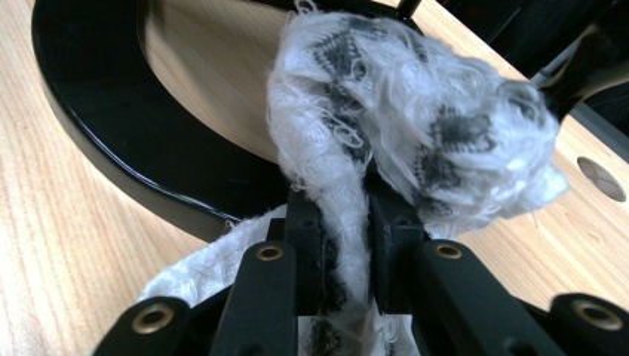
Q1. Depth estimate for the spot at (249, 230), please.
A1. 9.1 centimeters.

Q2. Depth estimate for the spot at (543, 227), please.
A2. 20.5 centimeters.

Q3. Depth estimate for the spot at (557, 30), please.
A3. 131.8 centimeters.

Q4. Depth estimate for the spot at (500, 143), please.
A4. 7.5 centimeters.

Q5. Depth estimate for the spot at (322, 281), please.
A5. 7.8 centimeters.

